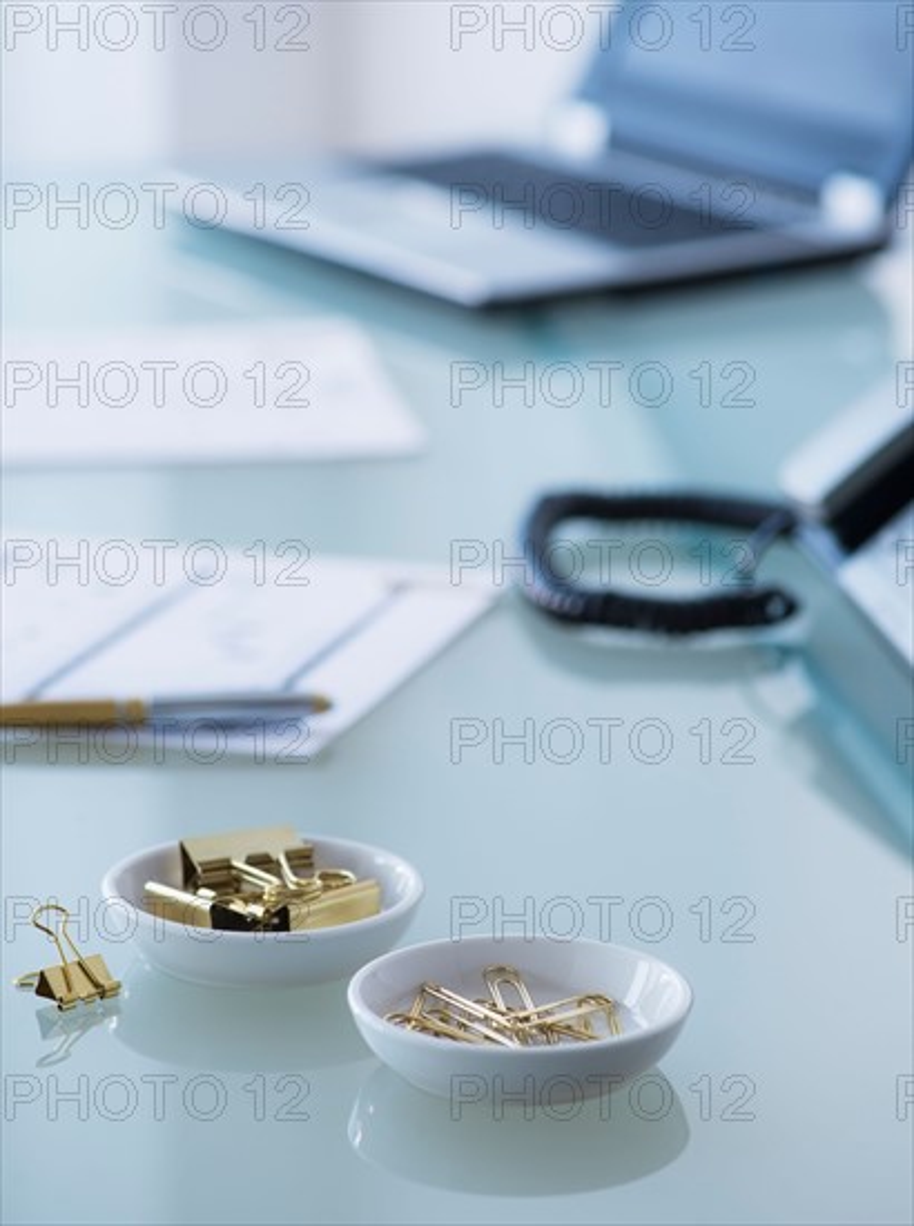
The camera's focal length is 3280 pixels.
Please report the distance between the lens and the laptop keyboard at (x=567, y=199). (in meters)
1.975 m
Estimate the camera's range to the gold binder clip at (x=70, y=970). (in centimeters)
94.9 cm
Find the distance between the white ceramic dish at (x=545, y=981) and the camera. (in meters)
0.936 m
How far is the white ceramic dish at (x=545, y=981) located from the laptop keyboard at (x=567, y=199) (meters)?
1.098 m
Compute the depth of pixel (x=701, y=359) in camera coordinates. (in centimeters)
173.1 cm
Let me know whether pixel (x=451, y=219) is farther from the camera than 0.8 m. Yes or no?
yes
